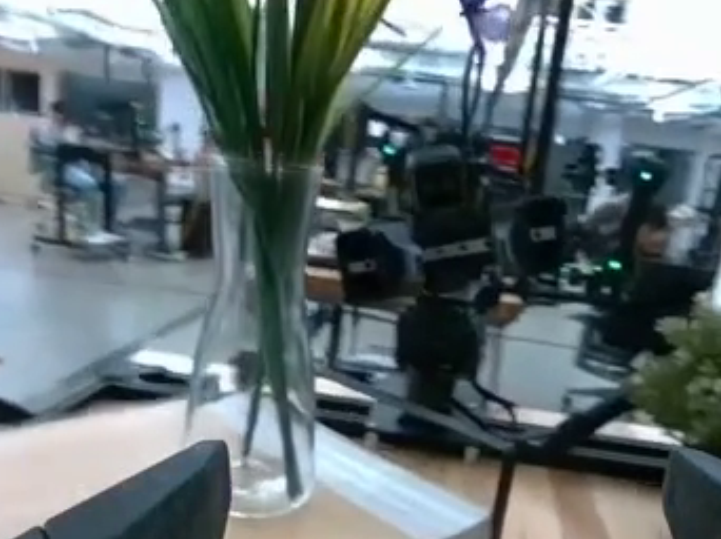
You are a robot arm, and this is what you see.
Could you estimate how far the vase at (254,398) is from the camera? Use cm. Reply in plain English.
The distance from the camera to the vase at (254,398) comes out to 27.5 cm.
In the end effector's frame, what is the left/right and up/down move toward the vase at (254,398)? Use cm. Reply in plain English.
The sideways and vertical offset from the gripper's axis to the vase at (254,398) is 6.8 cm to the left and 5.2 cm down.
